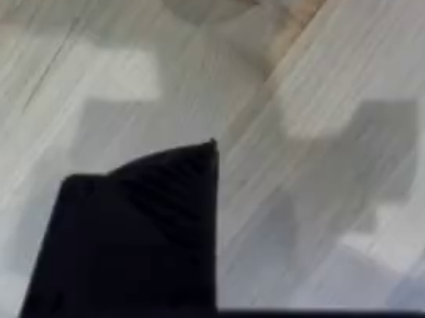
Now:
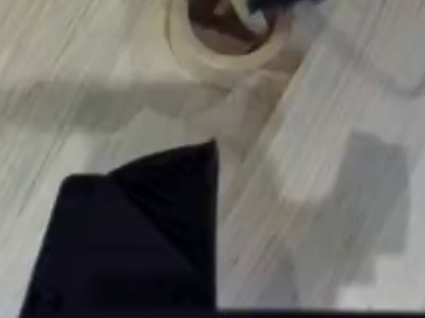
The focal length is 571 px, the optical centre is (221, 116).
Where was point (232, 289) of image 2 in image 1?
[237, 209]
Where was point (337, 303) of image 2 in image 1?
[340, 234]
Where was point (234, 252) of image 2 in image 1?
[243, 173]
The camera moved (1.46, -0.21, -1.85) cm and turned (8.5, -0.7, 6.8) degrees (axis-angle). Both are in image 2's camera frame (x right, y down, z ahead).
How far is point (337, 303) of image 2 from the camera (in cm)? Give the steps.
Same point in image 1: (340, 234)
Lens distortion: small
Without the rotation = (340, 234) rotated by (-8.5, 0.7, -6.8) degrees = (371, 310)
Parallax in x = 371 − 337 = 34 px
Pixels from centre = 371 − 221 = 150 px
Depth = (focal length × move right − pixels from centre × move ahead) / parallax = (571 × 1.46 − 150 × (-1.85)) / 34 = (833.66 − (-277.5)) / 34 = 1111.16 / 34 = 32.7 cm
